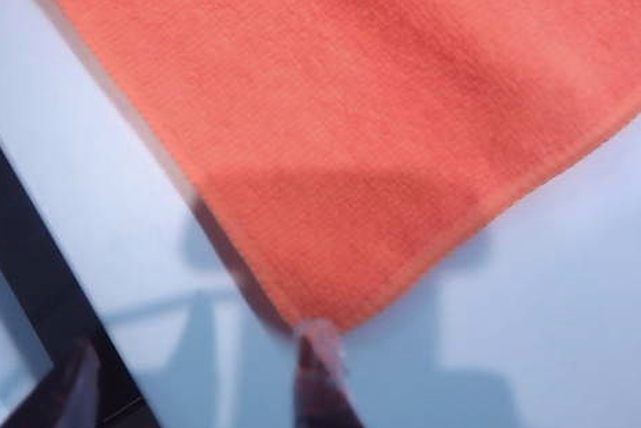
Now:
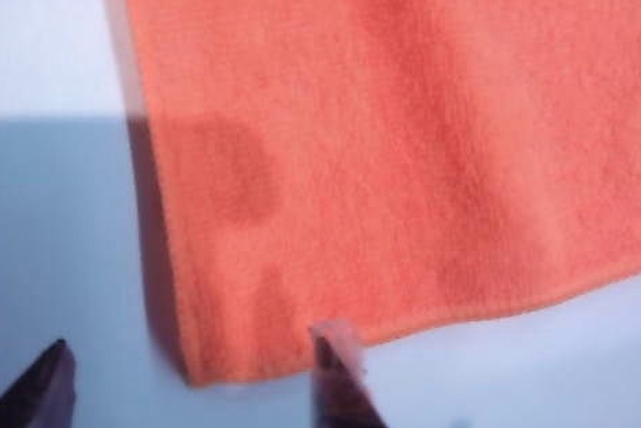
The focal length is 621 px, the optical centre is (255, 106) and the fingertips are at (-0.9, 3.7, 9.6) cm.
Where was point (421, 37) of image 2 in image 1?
out of view
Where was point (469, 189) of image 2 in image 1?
[469, 73]
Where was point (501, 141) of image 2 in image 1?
[476, 18]
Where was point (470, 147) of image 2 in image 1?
[449, 37]
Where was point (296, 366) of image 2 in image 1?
[391, 294]
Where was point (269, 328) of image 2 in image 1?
[349, 271]
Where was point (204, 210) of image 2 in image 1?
[249, 201]
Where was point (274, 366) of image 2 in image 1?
[369, 301]
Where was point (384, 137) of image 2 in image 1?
[373, 69]
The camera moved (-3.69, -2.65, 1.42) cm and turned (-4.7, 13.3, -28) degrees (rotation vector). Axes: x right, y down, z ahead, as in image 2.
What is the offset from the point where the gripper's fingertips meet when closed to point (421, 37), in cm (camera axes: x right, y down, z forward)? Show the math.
Match in image 1: out of view, so can't triangulate
Depth ≈ 16.7 cm
Right of the camera = (x - centre x) * depth / focal length = (421 - 255) * 16.7 / 621 = 4.5 cm
Down from the camera = (y - centre y) * depth / focal length = (37 - 106) * 16.7 / 621 = -1.9 cm
Offset = (right, down, depth) - fingertips = (4.5, -1.9, 16.7) - (-0.9, 3.7, 9.6) = (5.4, -5.6, 7.1) cm
Would the fingertips close on that exact spot? no
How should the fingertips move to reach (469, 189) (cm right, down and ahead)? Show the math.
Match in image 1: (469, 73)
Lens distortion: small
Without the rotation = (469, 73) rotated by (4.7, -13.3, 28) degrees = (326, 92)
Parallax in x = 326 - 469 = -143 px
Pixels from centre = 326 - 255 = 71 px
Depth = (focal length * move right - pixels from centre * move ahead) / parallax = (621 * (-3.69) - 71 * 1.42) / (-143) = (-2291.49 - 100.82) / (-143) = -2392.31 / (-143) = 16.7 cm
Right of the camera = (x - centre x) * depth / focal length = (469 - 255) * 16.7 / 621 = 5.8 cm
Down from the camera = (y - centre y) * depth / focal length = (189 - 106) * 16.7 / 621 = 2.2 cm
Offset = (right, down, depth) - fingertips = (5.8, 2.2, 16.7) - (-0.9, 3.7, 9.6) = (6.7, -1.5, 7.1) cm
Would the fingertips close on that exact spot? no
